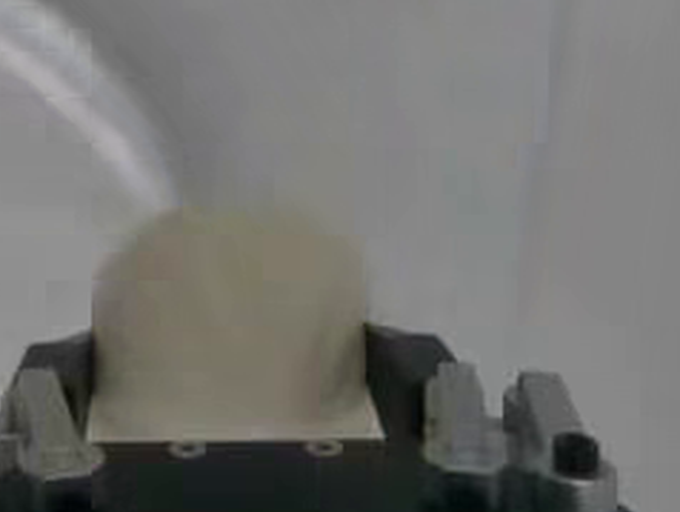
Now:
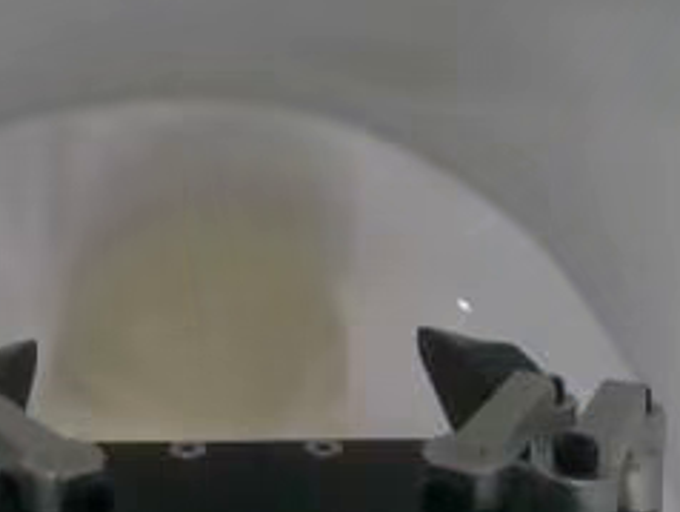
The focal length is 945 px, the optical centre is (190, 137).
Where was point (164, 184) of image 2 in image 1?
out of view
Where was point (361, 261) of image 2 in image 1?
out of view
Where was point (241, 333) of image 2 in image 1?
out of view
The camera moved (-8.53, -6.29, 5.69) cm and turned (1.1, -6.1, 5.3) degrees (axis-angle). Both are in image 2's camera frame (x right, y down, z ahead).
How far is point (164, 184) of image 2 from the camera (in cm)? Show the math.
Match in image 1: out of view, so can't triangulate
Estimated depth ≈ 25.4 cm
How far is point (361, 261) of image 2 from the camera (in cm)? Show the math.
Match in image 1: out of view, so can't triangulate
Estimated depth ≈ 27.3 cm
